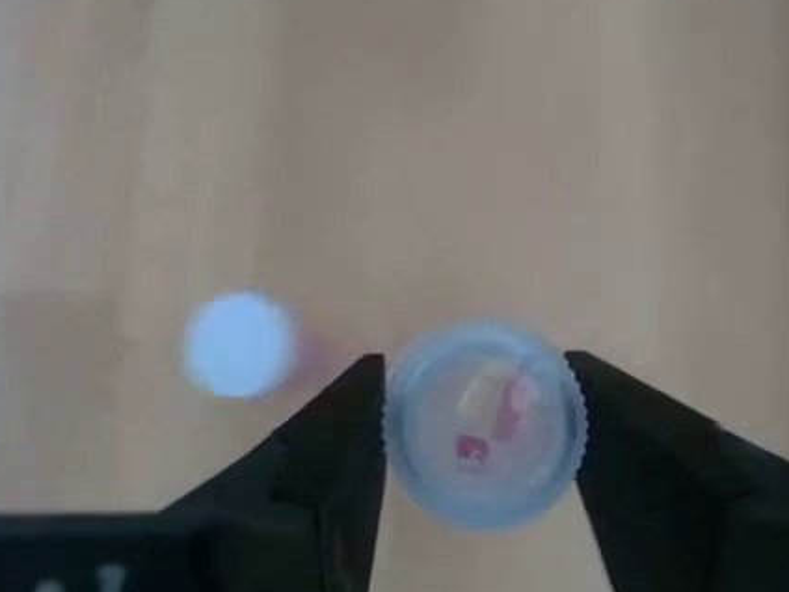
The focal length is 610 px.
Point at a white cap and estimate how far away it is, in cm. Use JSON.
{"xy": [242, 332], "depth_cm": 15.2}
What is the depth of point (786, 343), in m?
0.210
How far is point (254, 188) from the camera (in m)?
0.220
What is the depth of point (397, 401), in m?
0.091
